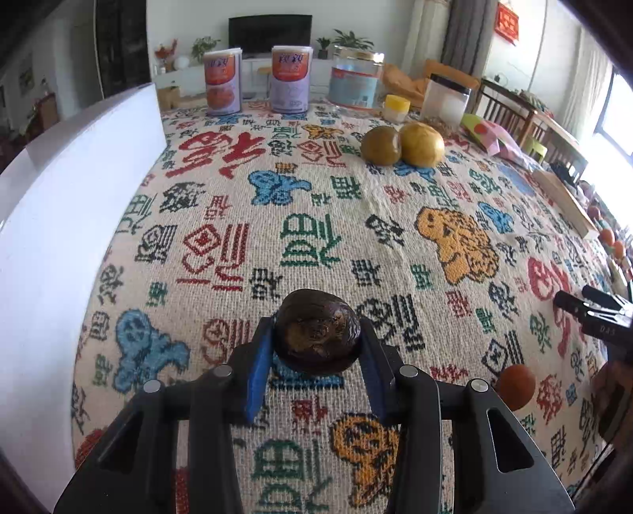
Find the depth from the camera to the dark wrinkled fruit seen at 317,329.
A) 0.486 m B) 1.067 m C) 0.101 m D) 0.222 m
C)
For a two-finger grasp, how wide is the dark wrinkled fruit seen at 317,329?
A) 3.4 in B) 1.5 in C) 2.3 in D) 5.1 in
B)
